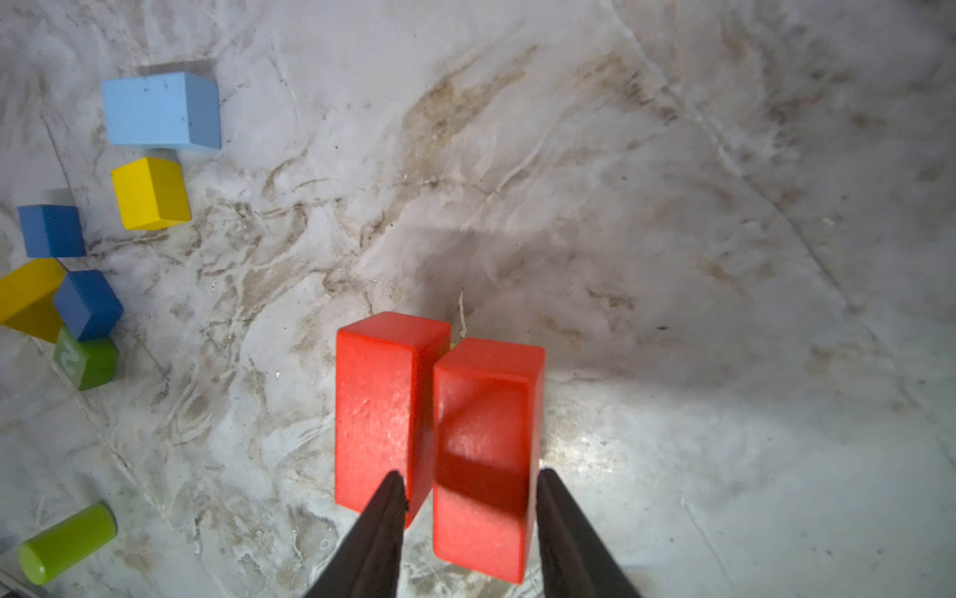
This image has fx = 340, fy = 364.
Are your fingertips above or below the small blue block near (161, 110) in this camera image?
below
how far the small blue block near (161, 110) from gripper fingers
20.8cm
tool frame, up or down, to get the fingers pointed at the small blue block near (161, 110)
up
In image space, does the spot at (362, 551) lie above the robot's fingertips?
no
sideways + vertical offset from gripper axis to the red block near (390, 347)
left 2.3cm, then up 3.0cm
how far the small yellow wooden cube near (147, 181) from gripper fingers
20.6cm
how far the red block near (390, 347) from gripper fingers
4.3cm
